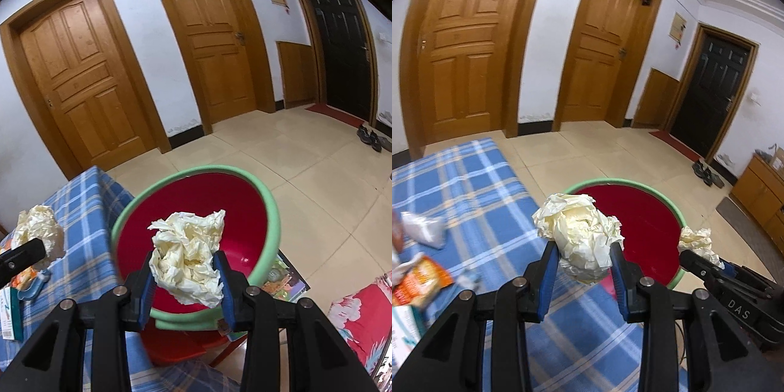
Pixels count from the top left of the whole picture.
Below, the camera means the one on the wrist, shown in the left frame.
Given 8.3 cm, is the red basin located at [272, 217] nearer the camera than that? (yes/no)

no

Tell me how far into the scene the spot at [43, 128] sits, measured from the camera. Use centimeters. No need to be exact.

105 cm

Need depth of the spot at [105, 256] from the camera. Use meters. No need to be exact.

0.20 m

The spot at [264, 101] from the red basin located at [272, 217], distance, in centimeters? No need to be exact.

216 cm

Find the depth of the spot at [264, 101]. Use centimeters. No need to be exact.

187 cm

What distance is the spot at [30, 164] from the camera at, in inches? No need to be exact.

44 in

